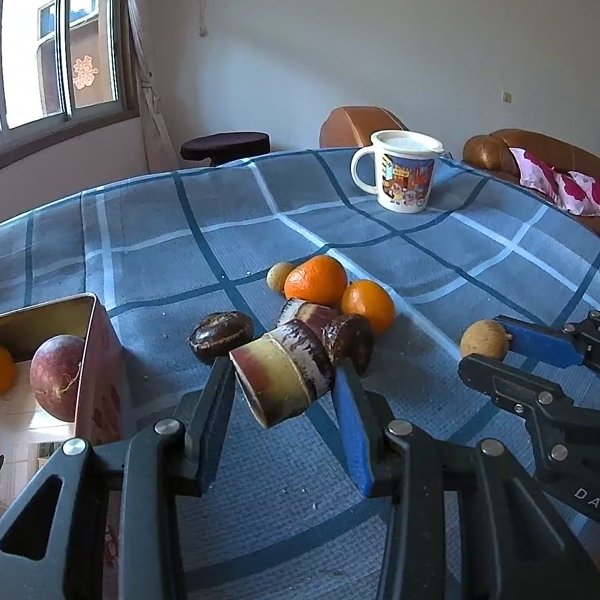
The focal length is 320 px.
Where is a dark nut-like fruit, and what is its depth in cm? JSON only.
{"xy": [226, 330], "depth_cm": 19.1}
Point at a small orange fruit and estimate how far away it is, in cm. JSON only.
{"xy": [318, 280], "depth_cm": 21.7}
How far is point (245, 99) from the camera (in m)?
2.182
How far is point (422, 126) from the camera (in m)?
2.167
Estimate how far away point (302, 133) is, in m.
2.323
